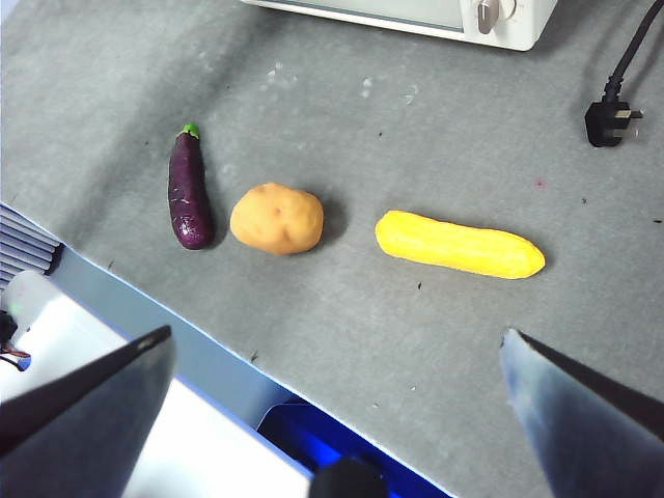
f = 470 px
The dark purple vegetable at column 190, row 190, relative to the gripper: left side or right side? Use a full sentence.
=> To center on the dark purple vegetable at column 190, row 190, the arm must translate left.
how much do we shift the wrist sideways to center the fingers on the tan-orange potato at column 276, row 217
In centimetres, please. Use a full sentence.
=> The lateral move that lines the hand up with the tan-orange potato at column 276, row 217 is 5.5cm left.
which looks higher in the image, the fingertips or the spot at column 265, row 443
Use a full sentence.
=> In the image, the fingertips appear higher than the spot at column 265, row 443.
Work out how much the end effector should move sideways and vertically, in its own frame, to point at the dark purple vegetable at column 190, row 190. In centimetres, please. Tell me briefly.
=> Move the gripper 15.2cm left and 4.7cm down.
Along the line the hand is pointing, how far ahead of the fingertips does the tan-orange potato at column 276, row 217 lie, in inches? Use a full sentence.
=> Along the tool axis, the tan-orange potato at column 276, row 217 sits beyond the tool tip by 10.7in.
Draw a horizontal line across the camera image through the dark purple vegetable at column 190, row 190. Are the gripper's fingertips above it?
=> No.
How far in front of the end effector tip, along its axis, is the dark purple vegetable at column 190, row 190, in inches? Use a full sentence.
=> For the fingertips to be even with the dark purple vegetable at column 190, row 190, the arm must advance 13.9in.
